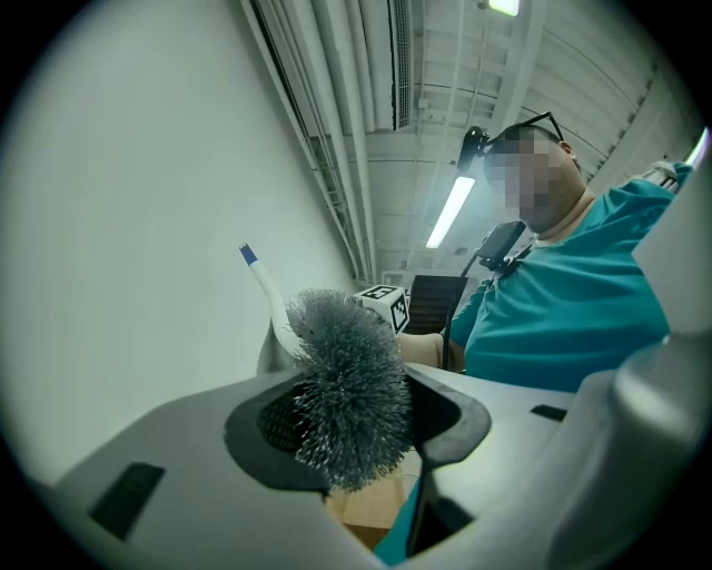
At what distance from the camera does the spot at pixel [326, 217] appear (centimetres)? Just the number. 187.0
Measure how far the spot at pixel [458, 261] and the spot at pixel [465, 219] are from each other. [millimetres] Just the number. 1137
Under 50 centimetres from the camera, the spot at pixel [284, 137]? no
